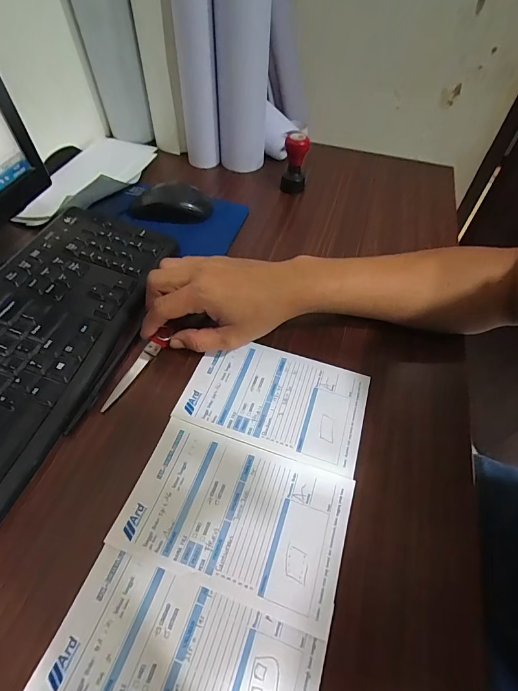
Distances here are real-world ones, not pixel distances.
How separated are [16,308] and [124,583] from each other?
0.266m

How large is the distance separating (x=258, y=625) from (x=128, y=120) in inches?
27.56

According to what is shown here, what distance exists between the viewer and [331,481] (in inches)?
11.41

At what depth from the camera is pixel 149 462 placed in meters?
0.295

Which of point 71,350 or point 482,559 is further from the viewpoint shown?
point 482,559

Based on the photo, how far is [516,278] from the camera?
13.48 inches

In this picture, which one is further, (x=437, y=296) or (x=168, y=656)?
(x=437, y=296)

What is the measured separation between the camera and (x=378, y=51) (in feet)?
2.069

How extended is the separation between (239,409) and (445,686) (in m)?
0.342

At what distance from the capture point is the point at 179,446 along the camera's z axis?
304mm

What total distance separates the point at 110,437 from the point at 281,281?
0.204 metres

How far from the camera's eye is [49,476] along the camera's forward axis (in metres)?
0.285

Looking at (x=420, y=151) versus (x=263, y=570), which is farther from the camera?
(x=420, y=151)

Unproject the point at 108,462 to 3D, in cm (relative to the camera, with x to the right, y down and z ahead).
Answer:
(-12.7, 9.8, 30.3)

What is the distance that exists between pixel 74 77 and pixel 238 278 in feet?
1.624

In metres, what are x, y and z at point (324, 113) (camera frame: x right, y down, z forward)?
(0.170, -0.600, 0.932)

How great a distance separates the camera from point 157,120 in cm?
58.6

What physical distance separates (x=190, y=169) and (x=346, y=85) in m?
0.467

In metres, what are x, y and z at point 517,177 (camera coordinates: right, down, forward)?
(0.732, -0.473, 1.020)

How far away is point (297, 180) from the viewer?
1.779 feet

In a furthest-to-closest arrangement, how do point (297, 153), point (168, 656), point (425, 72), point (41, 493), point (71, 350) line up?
point (425, 72) > point (297, 153) > point (71, 350) > point (41, 493) > point (168, 656)

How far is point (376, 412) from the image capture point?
1.442ft

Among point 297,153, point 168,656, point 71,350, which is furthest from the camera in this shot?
point 297,153
